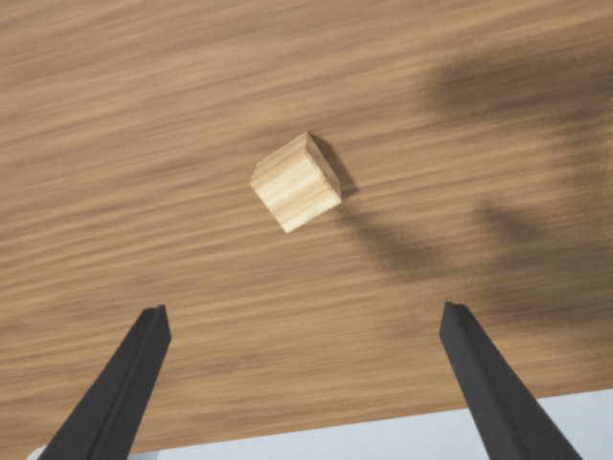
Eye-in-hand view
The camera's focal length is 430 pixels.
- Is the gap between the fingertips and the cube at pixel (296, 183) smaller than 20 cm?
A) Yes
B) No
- A) Yes
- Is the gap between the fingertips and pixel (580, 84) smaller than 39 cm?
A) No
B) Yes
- B) Yes
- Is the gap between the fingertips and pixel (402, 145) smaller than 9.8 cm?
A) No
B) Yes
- A) No
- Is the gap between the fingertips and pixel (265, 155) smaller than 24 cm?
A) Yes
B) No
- A) Yes
